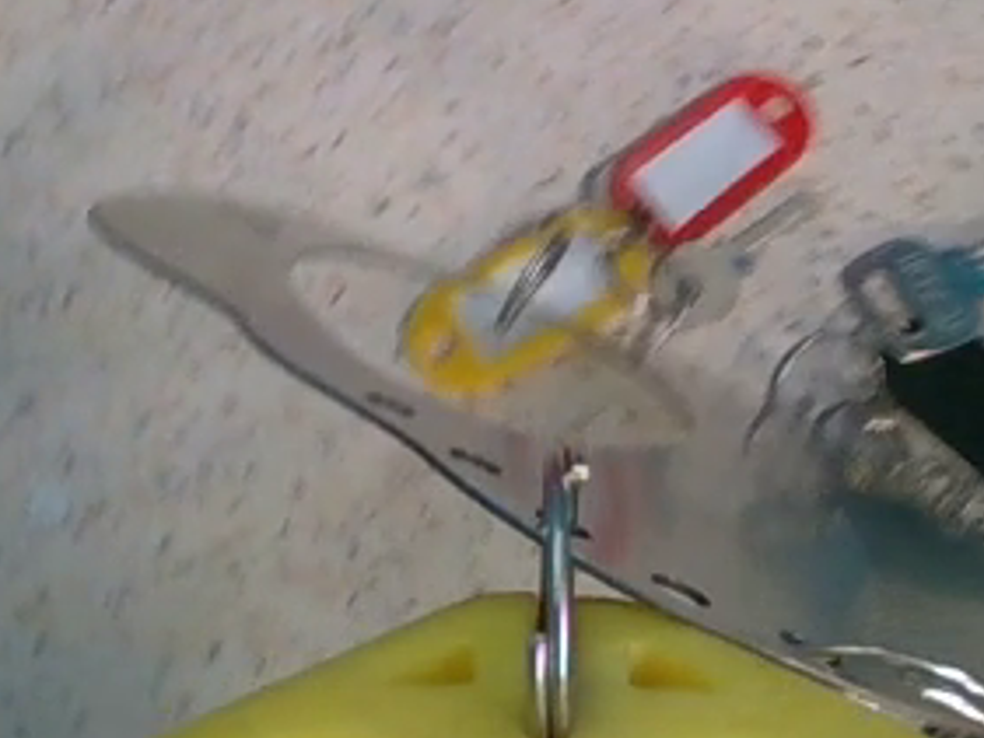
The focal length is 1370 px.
1. Horizontally in the image, is the yellow tag located at (520, 306) on the left or the right of the red tag located at (705, 159)?
[A] right
[B] left
[B]
2. Horizontal direction for moving the red tag located at (705, 159) to the flat metal plate located at (257, 306)? (left/right)
[A] right
[B] left
[B]
3. Does the flat metal plate located at (257, 306) need to move down or up in the image so that it reaches the red tag located at (705, 159)?
[A] down
[B] up
[B]
4. Down or up in the picture: which way must the red tag located at (705, 159) go to end up at the yellow tag located at (520, 306)?
[A] down
[B] up
[A]
5. Is the red tag located at (705, 159) narrow enough for a parallel gripper with a 1.2 cm stroke?
[A] No
[B] Yes
[A]
